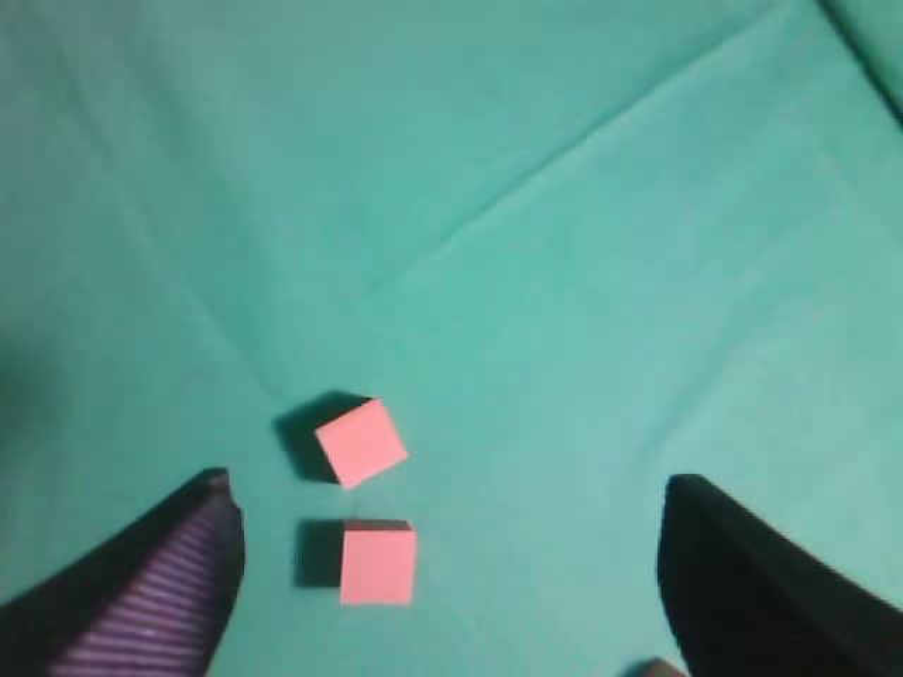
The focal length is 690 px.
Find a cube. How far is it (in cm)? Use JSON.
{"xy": [381, 546], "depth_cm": 30.4}
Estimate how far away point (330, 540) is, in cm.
32.4
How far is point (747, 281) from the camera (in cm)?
38.3
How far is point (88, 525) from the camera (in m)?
0.308
